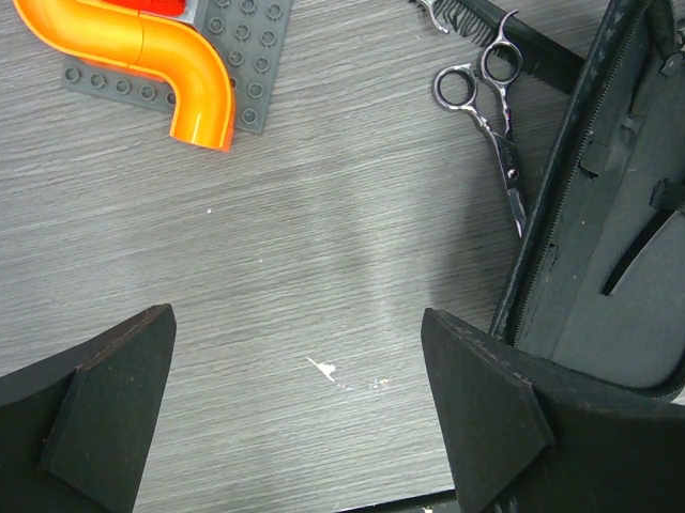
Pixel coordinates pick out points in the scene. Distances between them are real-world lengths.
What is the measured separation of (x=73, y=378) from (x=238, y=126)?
0.22m

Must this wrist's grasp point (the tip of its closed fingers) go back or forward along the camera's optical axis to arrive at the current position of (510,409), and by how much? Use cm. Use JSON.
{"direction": "back", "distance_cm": 6.0}

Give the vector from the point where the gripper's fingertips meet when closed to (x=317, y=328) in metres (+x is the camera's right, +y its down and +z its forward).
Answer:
(-0.002, 0.028, 0.152)

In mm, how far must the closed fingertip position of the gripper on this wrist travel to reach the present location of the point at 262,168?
164

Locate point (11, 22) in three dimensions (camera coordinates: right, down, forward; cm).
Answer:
(-20.9, -14.8, 27.2)

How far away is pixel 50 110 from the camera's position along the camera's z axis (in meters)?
0.28

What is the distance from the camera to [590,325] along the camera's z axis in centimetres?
30.7

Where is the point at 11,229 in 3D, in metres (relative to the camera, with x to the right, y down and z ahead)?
(-0.216, -0.018, 0.283)

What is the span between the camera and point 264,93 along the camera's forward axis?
0.28m

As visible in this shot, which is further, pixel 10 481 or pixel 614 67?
pixel 614 67

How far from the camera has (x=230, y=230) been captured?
0.958 feet

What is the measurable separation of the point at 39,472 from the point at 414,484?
28.8 centimetres

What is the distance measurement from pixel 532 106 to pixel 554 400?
0.27 m

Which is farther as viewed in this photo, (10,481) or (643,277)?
(643,277)

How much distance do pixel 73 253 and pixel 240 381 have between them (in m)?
0.14

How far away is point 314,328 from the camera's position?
0.987ft

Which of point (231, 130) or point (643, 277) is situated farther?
point (643, 277)

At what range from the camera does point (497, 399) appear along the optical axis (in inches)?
3.71

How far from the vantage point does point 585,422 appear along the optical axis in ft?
0.22

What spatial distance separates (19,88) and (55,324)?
0.15 metres

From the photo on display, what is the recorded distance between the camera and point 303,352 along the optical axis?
30.2 cm

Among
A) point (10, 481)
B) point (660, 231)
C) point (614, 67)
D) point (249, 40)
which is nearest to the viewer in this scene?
point (10, 481)

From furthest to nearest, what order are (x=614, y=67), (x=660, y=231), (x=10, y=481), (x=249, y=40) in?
1. (x=660, y=231)
2. (x=249, y=40)
3. (x=614, y=67)
4. (x=10, y=481)

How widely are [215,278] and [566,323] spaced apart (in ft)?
0.74

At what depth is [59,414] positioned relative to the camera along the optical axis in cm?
7.6

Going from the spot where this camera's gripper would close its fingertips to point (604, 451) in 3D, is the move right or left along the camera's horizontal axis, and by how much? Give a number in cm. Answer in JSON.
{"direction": "right", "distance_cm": 4.9}

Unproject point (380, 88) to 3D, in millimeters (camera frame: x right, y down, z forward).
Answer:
(23, -105, 291)
